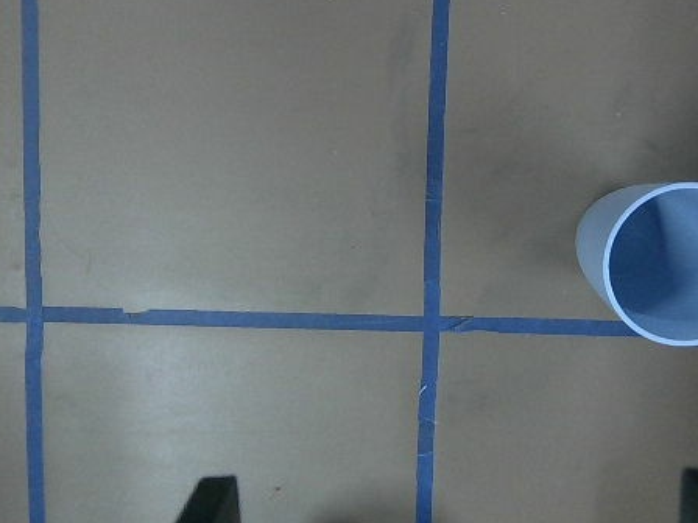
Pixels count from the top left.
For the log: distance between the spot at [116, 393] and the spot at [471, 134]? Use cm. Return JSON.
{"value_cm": 27.1}
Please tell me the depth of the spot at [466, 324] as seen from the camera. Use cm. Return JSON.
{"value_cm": 44.6}
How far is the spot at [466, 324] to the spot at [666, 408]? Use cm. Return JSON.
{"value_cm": 13.7}
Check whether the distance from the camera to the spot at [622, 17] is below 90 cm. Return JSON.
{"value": true}
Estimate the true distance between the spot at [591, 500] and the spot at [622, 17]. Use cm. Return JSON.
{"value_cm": 30.0}
